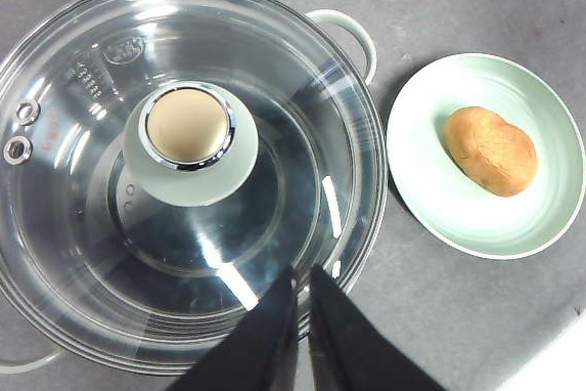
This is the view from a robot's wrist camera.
The true width of the potato is 6.1 cm.
In real life, the potato is about 9.3 cm long.
The depth of the potato is 42.5 cm.
